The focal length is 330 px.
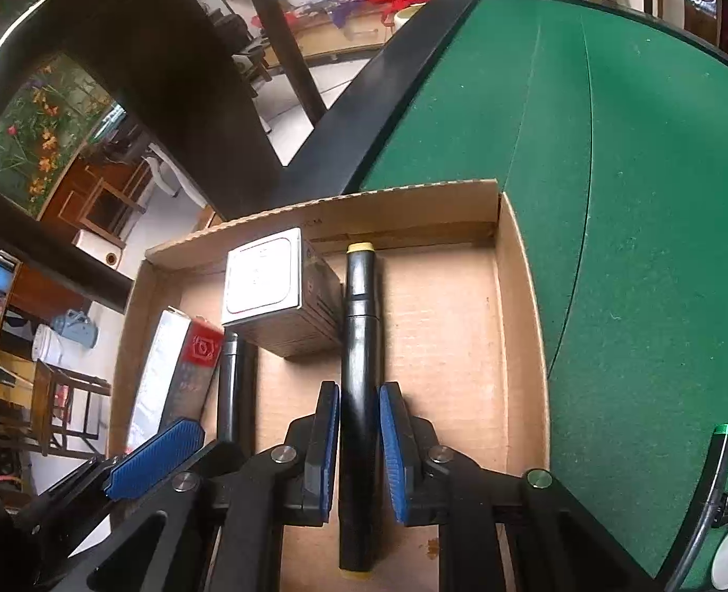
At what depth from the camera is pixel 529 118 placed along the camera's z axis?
17.0 centimetres

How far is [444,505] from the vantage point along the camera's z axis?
0.205 ft

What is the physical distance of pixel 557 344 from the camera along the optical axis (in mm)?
121

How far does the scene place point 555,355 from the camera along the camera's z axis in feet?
0.393

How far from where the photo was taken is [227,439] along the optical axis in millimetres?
129

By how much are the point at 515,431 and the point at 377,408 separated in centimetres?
5.3

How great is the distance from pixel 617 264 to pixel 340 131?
0.197 m

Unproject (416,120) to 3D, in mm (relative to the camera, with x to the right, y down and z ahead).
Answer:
(37, -122, 201)

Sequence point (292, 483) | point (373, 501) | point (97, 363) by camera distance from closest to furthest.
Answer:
point (292, 483)
point (373, 501)
point (97, 363)

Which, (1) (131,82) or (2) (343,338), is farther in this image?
(1) (131,82)

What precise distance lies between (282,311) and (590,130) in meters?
0.211

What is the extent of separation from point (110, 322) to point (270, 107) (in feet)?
5.863

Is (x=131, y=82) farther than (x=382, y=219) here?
Yes

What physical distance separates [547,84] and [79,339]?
2562 mm

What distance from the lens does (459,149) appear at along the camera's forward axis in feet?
0.585

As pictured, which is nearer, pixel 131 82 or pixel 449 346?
pixel 449 346

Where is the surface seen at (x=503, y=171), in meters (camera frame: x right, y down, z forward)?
(0.078, -0.070, 0.162)

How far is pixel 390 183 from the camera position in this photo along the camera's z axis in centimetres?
18.5

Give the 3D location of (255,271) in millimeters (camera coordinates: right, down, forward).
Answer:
(-40, -9, 114)

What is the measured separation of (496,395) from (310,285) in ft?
0.275

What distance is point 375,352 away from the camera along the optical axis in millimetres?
129

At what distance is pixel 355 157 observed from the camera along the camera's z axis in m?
0.197

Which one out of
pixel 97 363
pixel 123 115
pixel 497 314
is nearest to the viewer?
pixel 497 314
